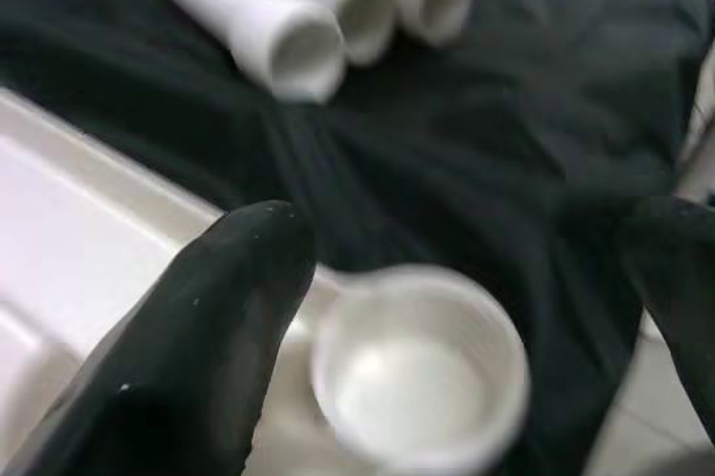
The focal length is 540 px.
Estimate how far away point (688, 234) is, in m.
0.082
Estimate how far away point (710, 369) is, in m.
0.075
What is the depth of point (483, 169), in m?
0.259
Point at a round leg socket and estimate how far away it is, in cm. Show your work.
Location: (419, 385)
Edges: (335, 431), (511, 322)
Span in the image = √((511 - 335)² + (431 - 322)²) = 207 px
Actual span ≈ 5.9 cm
Depth = focal length × actual span / span in the image = 540 × 5.9 / 207 = 15.4 cm
